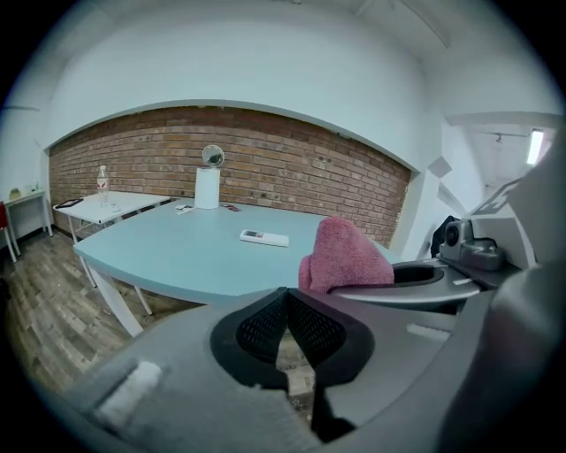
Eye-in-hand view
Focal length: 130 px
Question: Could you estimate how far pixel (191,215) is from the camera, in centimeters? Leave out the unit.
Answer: 53

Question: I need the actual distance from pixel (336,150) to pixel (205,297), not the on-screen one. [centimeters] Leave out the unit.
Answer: 114

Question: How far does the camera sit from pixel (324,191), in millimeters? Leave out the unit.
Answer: 1014

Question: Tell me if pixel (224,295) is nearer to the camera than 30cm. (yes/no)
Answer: yes

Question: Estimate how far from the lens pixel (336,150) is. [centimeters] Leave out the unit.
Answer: 93

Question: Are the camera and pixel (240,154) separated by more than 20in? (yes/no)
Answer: yes

